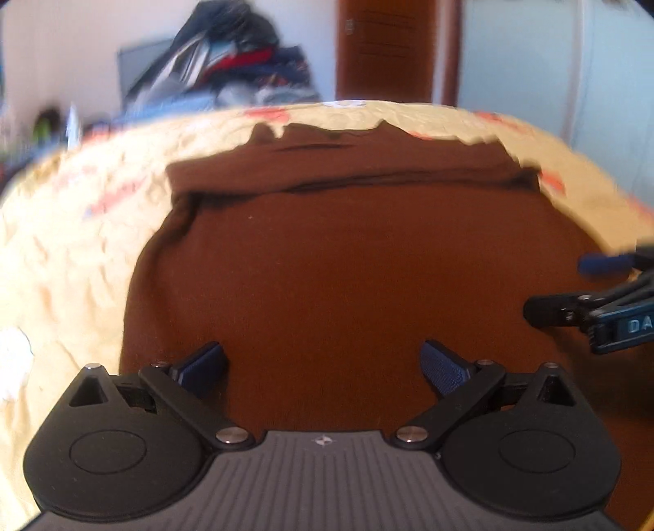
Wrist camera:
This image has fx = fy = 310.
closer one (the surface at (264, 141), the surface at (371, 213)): surface at (371, 213)
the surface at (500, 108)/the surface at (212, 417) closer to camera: surface at (212, 417)
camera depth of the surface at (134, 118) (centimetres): 75.4
